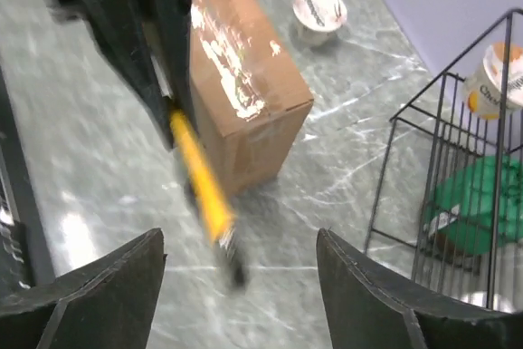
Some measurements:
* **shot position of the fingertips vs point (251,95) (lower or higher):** lower
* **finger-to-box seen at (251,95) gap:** 0.219 m
